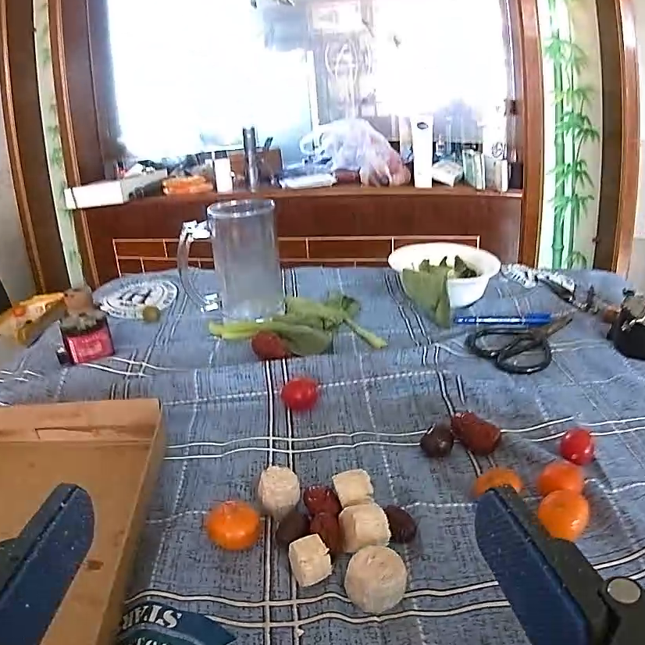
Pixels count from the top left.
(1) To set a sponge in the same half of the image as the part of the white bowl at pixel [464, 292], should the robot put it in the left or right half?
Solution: right
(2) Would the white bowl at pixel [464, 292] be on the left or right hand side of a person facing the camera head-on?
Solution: left
